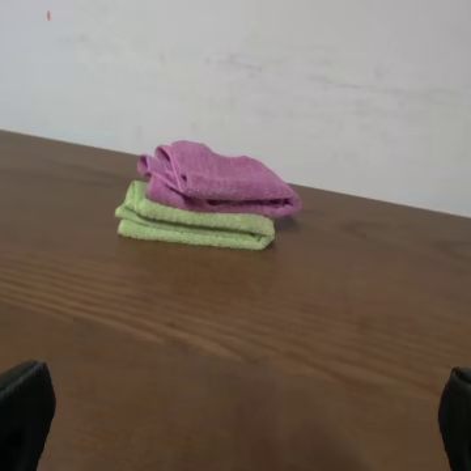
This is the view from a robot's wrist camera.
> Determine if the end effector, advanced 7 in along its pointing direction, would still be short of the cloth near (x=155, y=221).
Yes
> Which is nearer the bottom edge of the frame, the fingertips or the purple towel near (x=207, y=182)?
The fingertips
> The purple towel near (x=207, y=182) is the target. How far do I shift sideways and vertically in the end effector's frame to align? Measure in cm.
Left 4 cm, then down 7 cm
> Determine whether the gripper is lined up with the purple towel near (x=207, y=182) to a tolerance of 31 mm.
No
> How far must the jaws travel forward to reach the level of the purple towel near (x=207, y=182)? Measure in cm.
33 cm
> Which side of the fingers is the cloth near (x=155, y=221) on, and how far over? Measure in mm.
Left 92 mm
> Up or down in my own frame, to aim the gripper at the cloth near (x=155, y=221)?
Down
